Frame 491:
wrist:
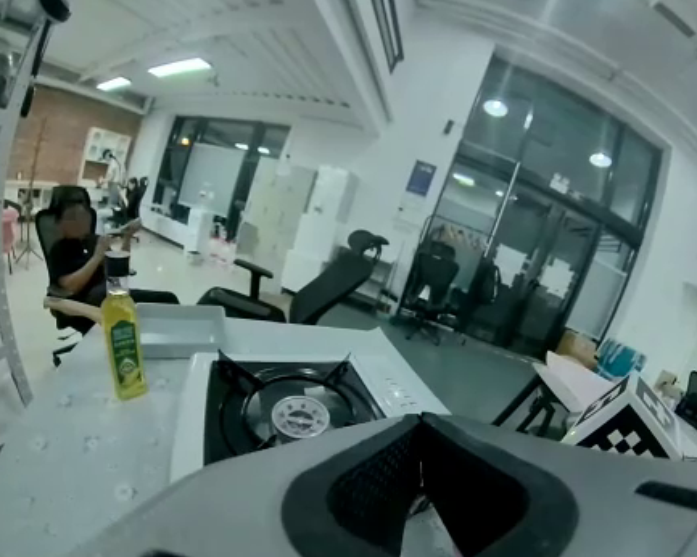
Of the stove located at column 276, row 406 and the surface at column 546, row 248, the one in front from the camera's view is the stove located at column 276, row 406.
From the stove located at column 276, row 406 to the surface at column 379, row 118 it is 343 cm.
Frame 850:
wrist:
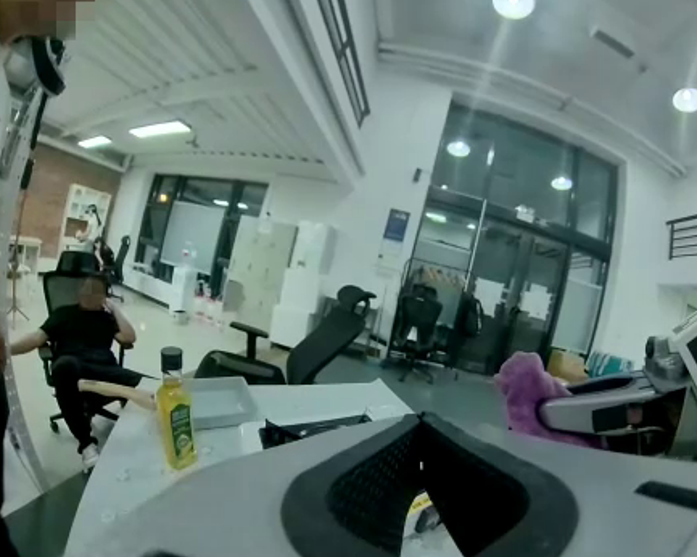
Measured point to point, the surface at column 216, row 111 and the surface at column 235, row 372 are 315 cm apart.
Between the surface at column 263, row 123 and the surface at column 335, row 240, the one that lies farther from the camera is the surface at column 335, row 240.
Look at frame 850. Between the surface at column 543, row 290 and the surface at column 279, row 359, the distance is 398 cm.
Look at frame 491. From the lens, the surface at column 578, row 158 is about 250 cm away.
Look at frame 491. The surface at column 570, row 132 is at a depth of 250 cm.
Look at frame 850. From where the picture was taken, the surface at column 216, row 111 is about 265 cm away.
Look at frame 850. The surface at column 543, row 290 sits 306 cm from the camera.
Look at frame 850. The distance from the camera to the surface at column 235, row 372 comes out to 94 cm.
